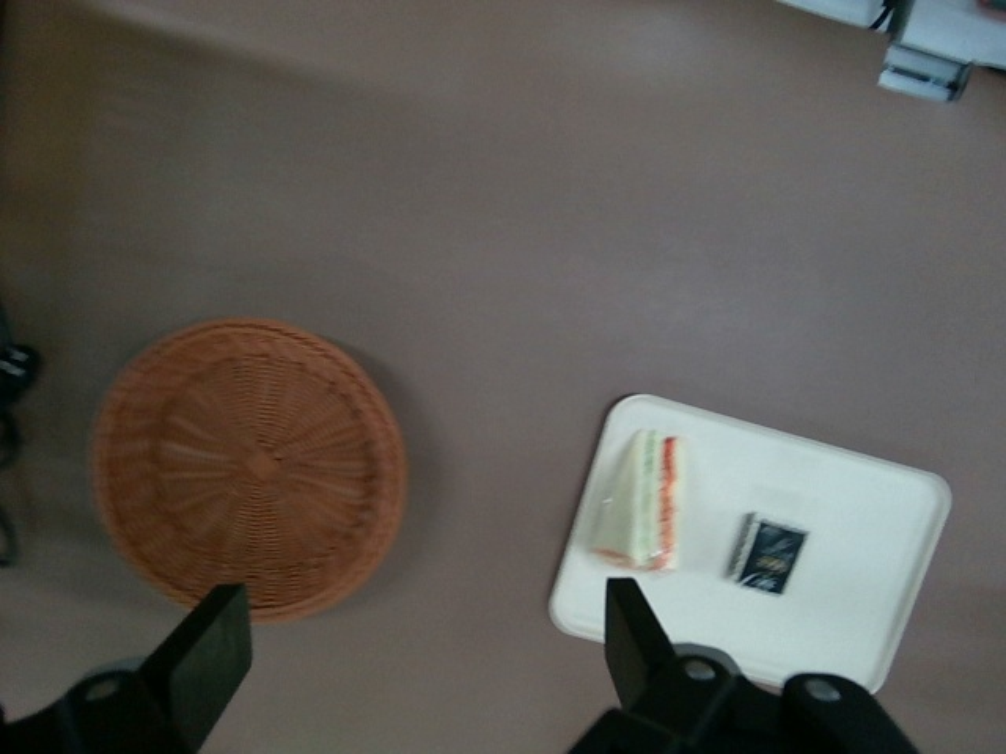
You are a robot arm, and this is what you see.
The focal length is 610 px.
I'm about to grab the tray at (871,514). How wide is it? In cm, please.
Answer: 24.0 cm
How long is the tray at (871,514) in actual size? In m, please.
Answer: 0.377 m
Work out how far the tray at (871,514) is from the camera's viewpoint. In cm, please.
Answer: 63.8 cm
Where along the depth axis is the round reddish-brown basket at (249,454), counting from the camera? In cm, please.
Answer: 60.6 cm
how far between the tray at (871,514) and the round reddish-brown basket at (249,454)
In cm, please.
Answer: 64.5 cm
